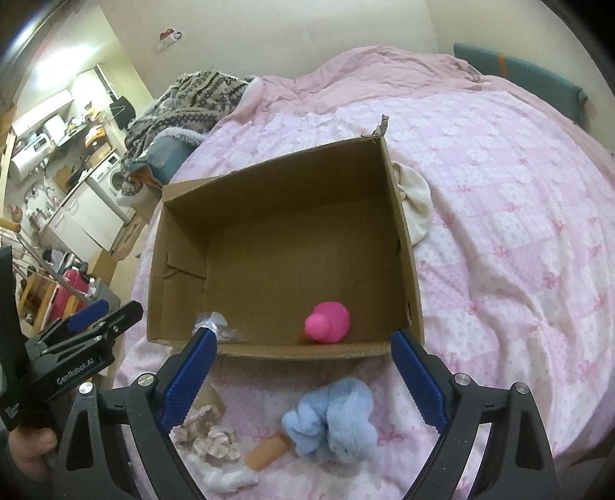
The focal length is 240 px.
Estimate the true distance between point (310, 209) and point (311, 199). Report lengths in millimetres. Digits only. 22
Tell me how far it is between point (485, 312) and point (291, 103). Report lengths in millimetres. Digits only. 1076
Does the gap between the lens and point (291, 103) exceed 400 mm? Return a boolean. true
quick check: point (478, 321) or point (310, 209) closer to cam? point (478, 321)
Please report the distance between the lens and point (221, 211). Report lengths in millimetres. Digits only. 309
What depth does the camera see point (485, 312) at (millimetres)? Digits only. 207
